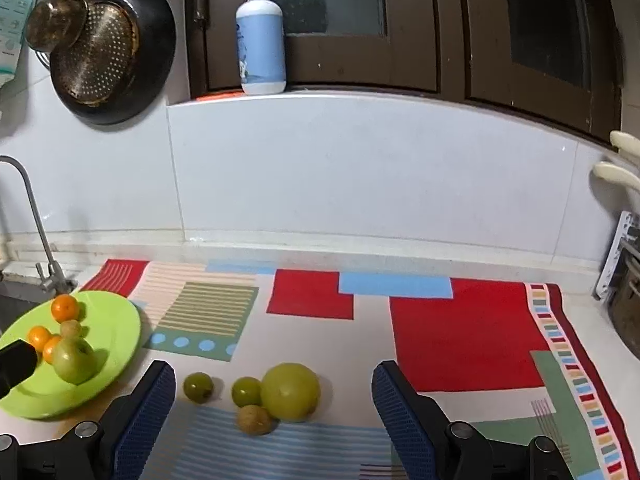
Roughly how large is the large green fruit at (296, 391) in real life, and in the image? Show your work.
Real size: about 4.7 cm
Opposite edges: (261, 391), (320, 391)
Size in the image = 320 - 261 = 59 px
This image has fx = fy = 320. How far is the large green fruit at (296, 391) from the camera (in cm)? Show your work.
Depth = focal length * real size / size in the image = 320 * 4.7 / 59 = 25.5 cm
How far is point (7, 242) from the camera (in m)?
0.570
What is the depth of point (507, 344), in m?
0.300
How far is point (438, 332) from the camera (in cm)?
33.2
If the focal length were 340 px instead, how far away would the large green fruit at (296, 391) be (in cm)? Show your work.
Depth = focal length * real size / size in the image = 340 * 4.7 / 59 = 27.1 cm
